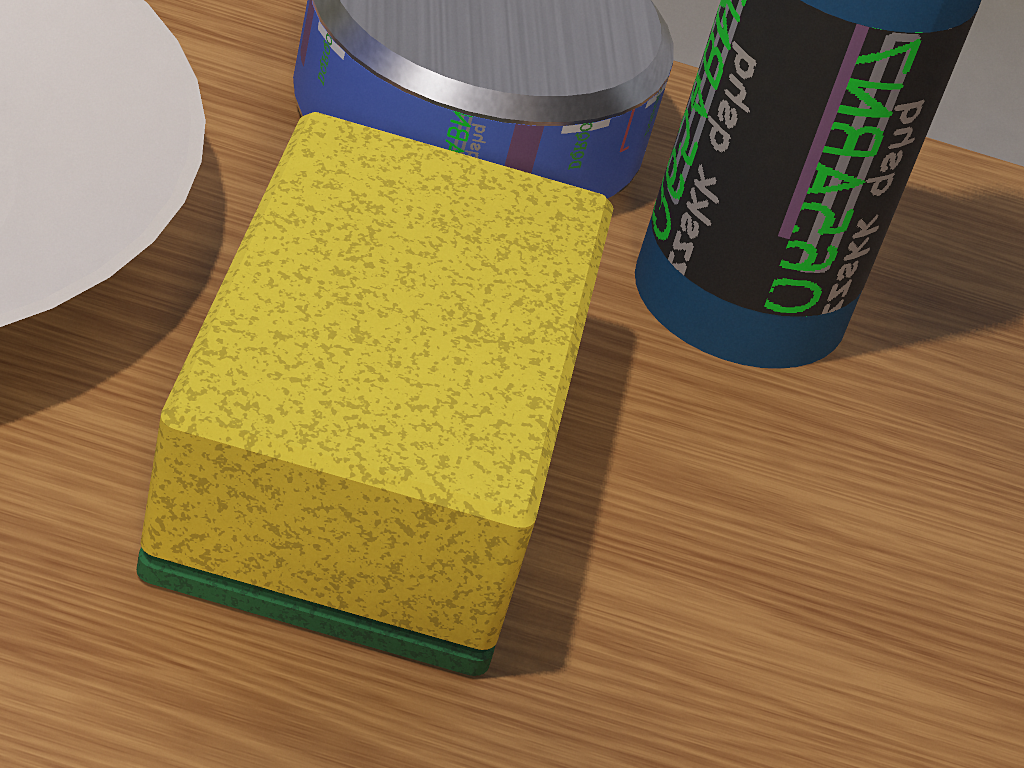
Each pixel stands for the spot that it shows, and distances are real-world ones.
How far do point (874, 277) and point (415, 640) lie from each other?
0.176 m

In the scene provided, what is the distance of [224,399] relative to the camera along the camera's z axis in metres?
0.382

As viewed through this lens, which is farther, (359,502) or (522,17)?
(522,17)

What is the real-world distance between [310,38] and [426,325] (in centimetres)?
12.1

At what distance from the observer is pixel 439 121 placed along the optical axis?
485 millimetres

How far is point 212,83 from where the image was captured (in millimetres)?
524

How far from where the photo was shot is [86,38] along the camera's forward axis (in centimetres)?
49.5

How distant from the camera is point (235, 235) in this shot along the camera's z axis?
1.583 ft

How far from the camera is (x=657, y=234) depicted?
0.488 meters

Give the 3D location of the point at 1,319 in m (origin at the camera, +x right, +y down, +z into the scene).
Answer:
(-0.093, -0.012, 0.409)

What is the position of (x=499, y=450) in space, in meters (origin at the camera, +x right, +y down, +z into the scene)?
(-0.002, 0.011, 0.387)

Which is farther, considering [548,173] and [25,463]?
[548,173]

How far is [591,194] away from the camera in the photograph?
1.480ft

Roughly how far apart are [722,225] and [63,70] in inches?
5.86

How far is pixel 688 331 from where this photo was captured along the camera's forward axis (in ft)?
1.598

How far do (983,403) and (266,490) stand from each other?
0.186 metres

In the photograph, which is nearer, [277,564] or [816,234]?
[277,564]

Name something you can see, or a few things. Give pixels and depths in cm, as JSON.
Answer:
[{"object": "sponge", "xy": [377, 395], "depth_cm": 39.1}]
